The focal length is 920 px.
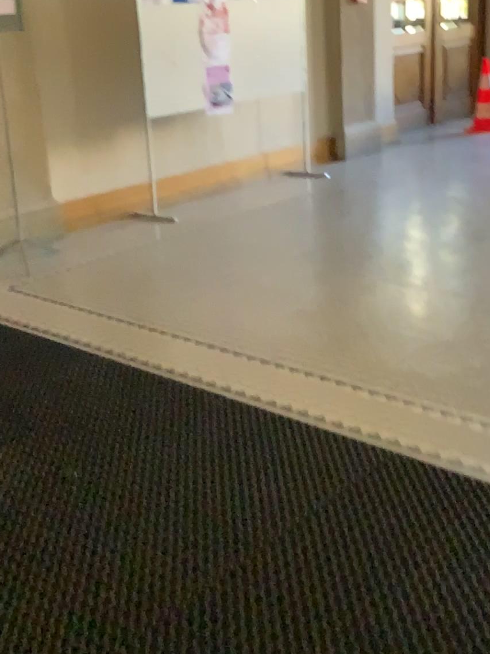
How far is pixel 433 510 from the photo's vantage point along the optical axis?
2816mm

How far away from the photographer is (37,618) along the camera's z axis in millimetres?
2448

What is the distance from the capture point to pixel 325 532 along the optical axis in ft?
8.98

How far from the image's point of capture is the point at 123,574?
8.53 feet

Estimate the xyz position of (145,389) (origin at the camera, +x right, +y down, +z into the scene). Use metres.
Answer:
(-0.41, 0.25, 3.79)

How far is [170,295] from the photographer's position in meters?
4.91

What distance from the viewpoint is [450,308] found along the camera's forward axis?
4475 millimetres

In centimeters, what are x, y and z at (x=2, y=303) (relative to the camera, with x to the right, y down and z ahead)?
(-130, -13, 495)

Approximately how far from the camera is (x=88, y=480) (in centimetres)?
307

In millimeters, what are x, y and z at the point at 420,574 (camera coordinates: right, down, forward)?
(466, 655, 2526)

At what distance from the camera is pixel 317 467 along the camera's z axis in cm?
310

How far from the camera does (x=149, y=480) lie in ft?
10.0
